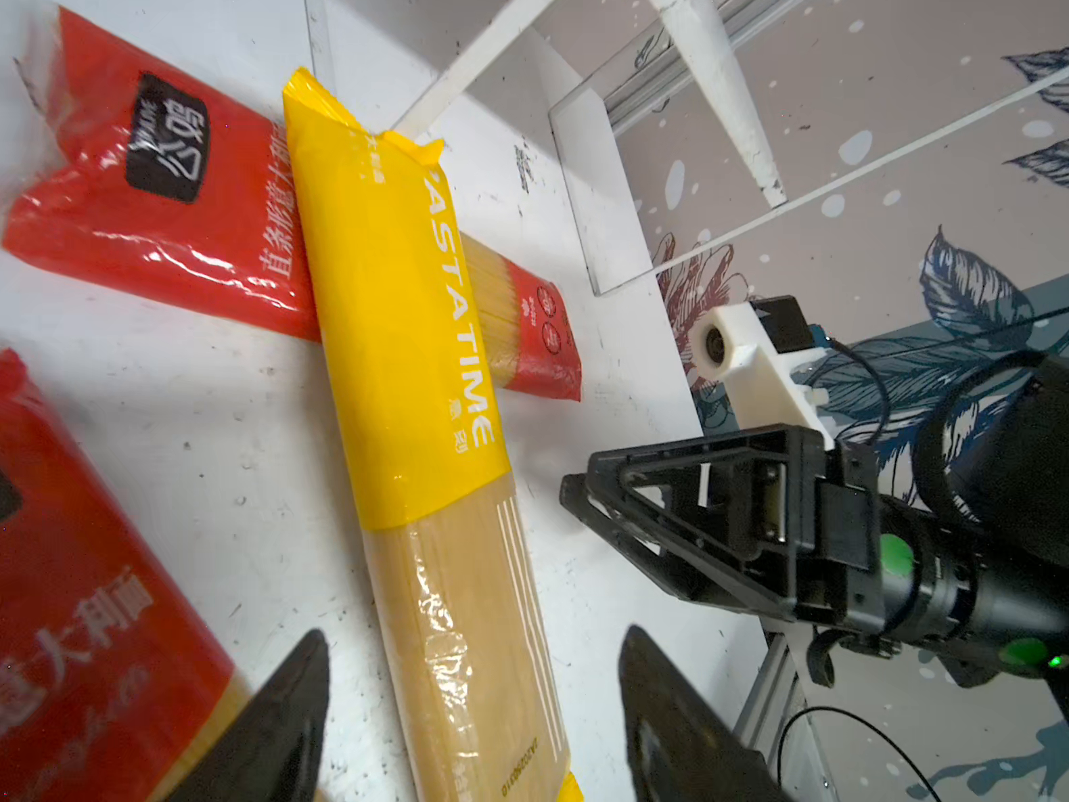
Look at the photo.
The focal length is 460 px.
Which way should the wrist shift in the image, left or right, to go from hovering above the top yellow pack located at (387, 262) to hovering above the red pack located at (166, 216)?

Left

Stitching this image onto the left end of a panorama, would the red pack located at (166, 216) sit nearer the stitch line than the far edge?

No

